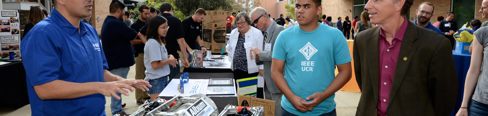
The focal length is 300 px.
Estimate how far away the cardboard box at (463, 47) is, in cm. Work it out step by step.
Edges: (455, 46), (469, 47)
Physical span ≈ 17.7 cm
Span in the image = √((469 − 455)² + (47 − 46)²) = 14 px
Distance from the camera = focal length × physical span ÷ span in the image = 300 × 17.7 ÷ 14 = 379.3 cm
